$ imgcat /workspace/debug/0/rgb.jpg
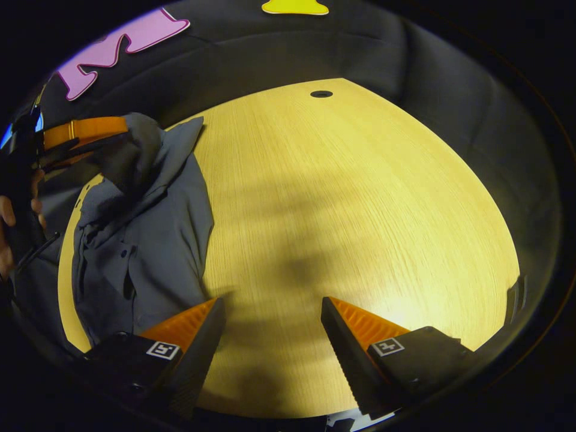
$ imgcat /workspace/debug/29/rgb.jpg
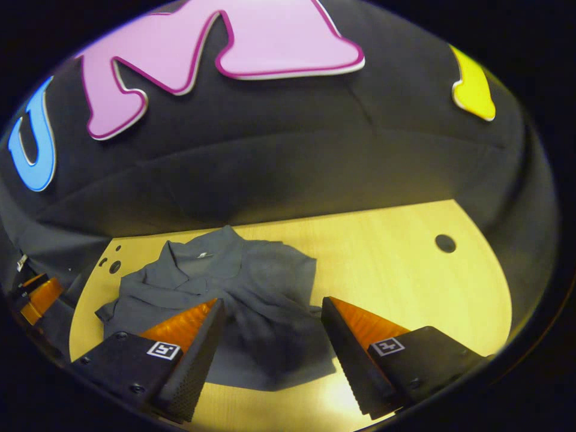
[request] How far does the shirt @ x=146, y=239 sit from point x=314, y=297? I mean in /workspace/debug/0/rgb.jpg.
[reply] That's roughly 255 millimetres.
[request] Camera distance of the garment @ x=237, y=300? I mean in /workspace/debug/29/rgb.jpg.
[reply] Roughly 279 millimetres.
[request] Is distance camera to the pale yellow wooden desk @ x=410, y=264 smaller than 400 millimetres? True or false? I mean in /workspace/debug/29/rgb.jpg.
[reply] true
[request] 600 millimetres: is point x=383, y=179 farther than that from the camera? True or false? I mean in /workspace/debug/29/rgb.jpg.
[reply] false
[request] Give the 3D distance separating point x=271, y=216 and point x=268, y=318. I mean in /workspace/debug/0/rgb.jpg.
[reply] About 129 millimetres apart.
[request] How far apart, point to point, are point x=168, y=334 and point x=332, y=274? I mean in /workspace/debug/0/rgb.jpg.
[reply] Around 153 millimetres, point to point.
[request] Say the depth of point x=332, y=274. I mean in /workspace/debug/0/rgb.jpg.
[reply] The depth is 179 millimetres.
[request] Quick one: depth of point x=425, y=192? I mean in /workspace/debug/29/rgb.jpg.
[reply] Its depth is about 354 millimetres.
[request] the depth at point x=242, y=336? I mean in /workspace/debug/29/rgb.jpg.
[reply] Maybe 216 millimetres.
